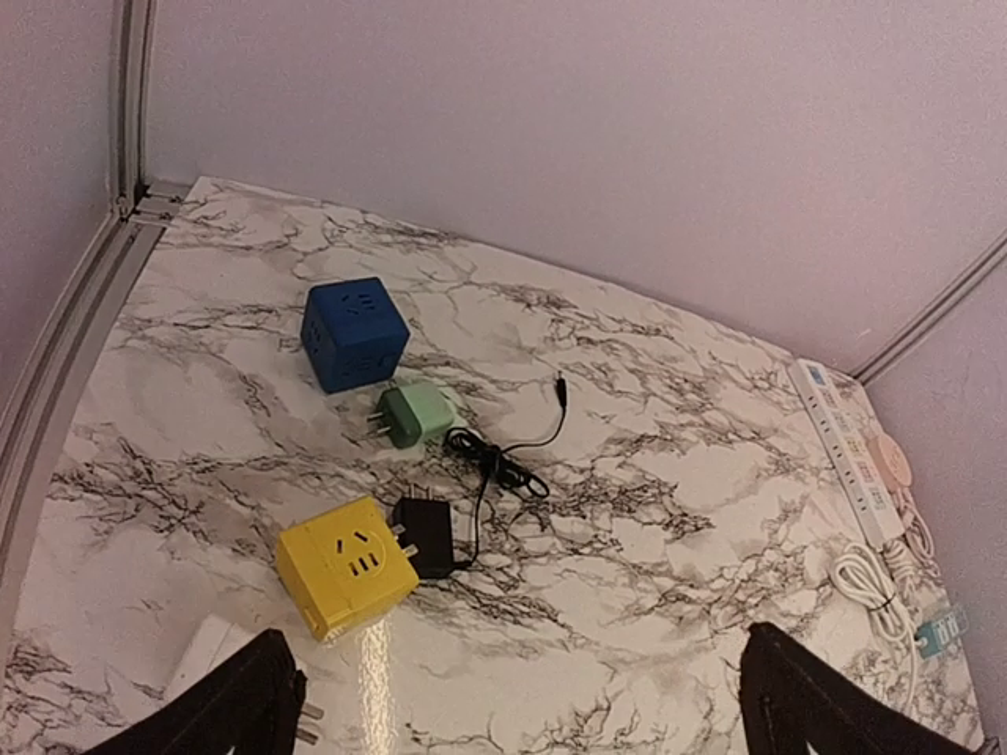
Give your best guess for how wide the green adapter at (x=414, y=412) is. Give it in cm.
5.1
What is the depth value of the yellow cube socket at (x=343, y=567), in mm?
261
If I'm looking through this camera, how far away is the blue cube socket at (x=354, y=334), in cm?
35.7
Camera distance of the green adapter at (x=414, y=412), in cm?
37.8
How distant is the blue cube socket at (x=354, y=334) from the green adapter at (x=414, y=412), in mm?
71
